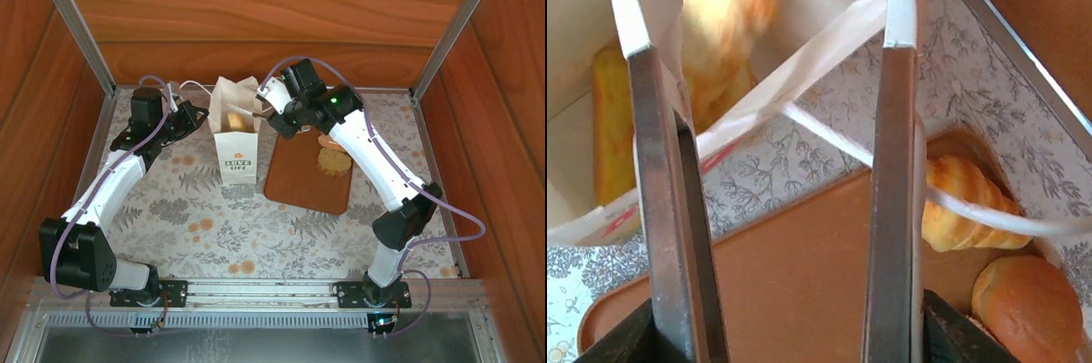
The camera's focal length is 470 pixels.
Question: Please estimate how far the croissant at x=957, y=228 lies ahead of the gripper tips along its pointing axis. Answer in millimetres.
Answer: 235

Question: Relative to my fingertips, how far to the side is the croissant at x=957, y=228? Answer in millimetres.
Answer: 138 right

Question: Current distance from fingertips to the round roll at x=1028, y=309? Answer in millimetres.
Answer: 347

